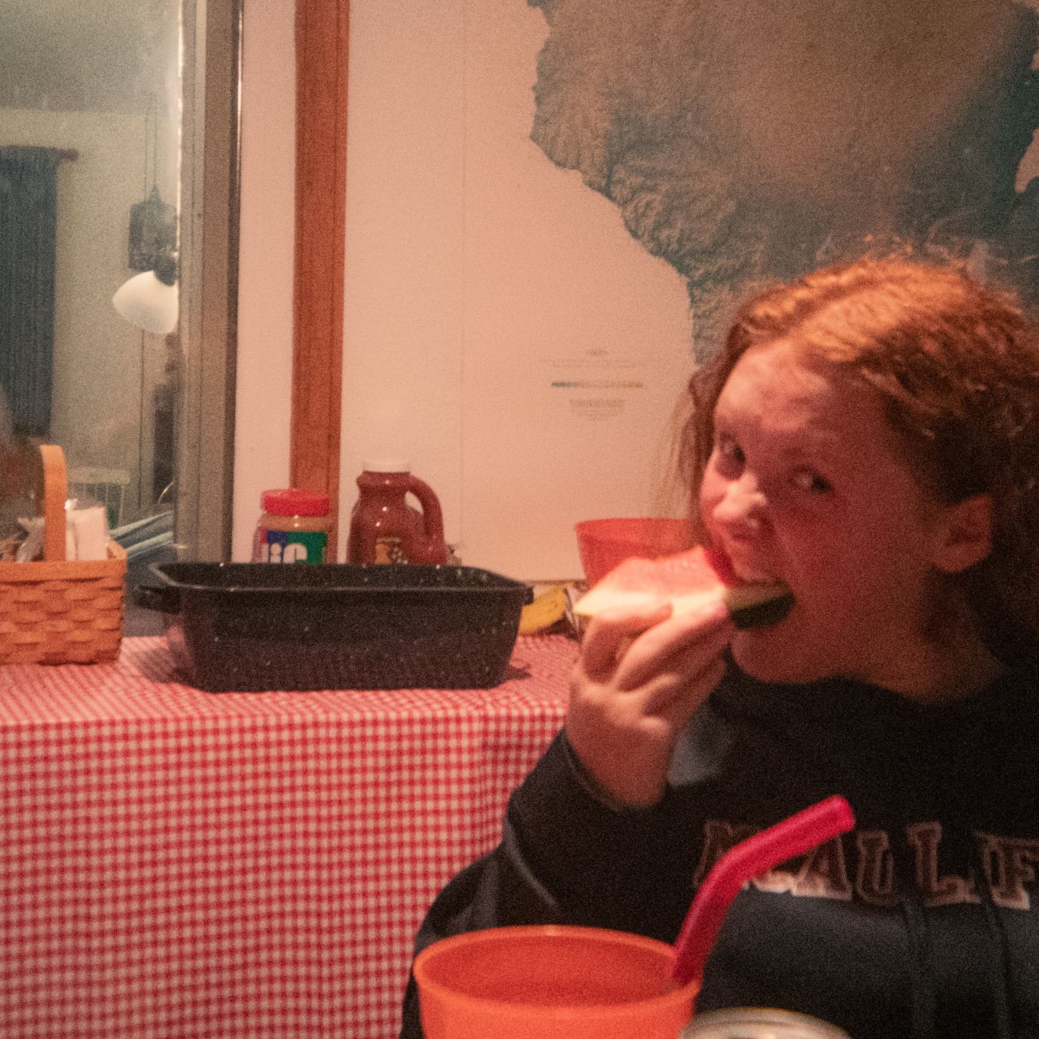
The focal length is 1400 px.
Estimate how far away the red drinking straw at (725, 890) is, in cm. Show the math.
Edges: (666, 989), (851, 808)
Actual size ≈ 12.4 cm
Apparent size = √((851 - 666)² + (989 - 808)²) = 259 px
Distance = focal length · actual size / apparent size = 1400 · 12.4 / 259 = 67.0 cm
